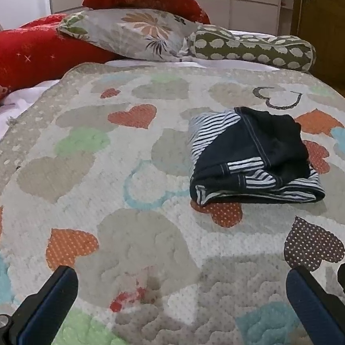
Depth comparison between the heart-patterned quilt seen at (120,230) and the floral pillow seen at (141,32): which is farther?
Answer: Between the heart-patterned quilt seen at (120,230) and the floral pillow seen at (141,32), the one lying at greater depth is the floral pillow.
I'm wondering how far the spotted bolster seen at (253,52) is from the floral pillow seen at (141,32). Roughly is fine.
Answer: The distance separating the floral pillow seen at (141,32) and the spotted bolster seen at (253,52) is roughly 14 inches.
Which sits further from the lens, the spotted bolster seen at (253,52) or the spot at pixel (39,235)?
Answer: Seen from the camera, of the spot at pixel (39,235) and the spotted bolster seen at (253,52) the further one is the spotted bolster seen at (253,52).
Roughly how far is the spot at pixel (242,335) from the heart-patterned quilt seen at (120,230) in the actual scene? Roughly is fine.
Answer: The heart-patterned quilt seen at (120,230) lies at a distance from the spot at pixel (242,335) of about 6 inches.
Judging from the image, how far is the spot at pixel (176,26) from the spot at pixel (39,235)? Roughly is fine.
Answer: Straight-line distance, the spot at pixel (176,26) to the spot at pixel (39,235): 34 inches.
